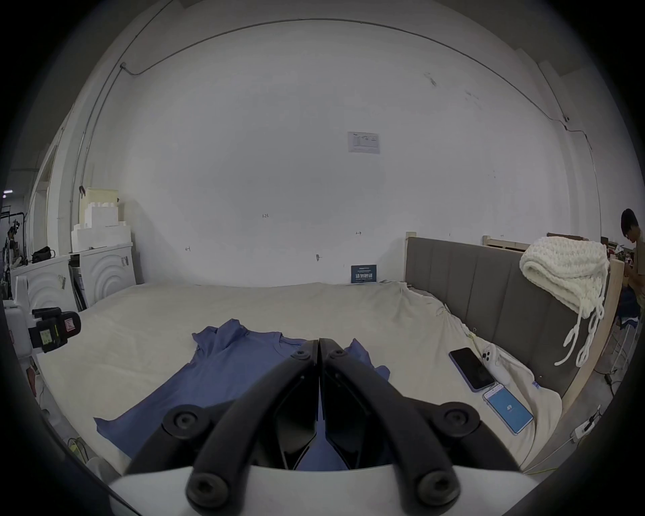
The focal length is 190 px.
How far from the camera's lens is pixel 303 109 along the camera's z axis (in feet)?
3.554

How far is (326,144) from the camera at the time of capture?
113.8cm

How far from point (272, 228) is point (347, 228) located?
493 millimetres

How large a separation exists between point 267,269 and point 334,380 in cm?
123.7

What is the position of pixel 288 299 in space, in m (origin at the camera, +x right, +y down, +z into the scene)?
(-0.179, 0.213, 0.967)

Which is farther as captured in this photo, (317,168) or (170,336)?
(317,168)

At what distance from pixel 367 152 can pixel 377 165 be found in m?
0.117

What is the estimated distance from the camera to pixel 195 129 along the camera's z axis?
1063 millimetres

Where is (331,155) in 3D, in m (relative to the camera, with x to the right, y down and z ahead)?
(0.056, -0.686, 1.152)

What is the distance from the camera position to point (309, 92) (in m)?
1.058

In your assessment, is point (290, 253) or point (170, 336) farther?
point (290, 253)

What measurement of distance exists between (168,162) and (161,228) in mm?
550

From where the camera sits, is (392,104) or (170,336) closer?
(170,336)

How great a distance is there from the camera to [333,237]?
4.061ft

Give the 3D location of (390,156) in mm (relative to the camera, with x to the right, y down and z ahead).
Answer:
(475, -714, 1161)

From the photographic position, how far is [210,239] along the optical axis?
1.209m

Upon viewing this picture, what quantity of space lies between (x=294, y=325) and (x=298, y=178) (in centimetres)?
91.5

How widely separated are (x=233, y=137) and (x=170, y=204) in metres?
0.716

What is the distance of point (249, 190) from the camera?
1.170m

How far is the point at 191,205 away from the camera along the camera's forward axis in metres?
1.165

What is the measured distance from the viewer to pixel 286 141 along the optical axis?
1.124 metres
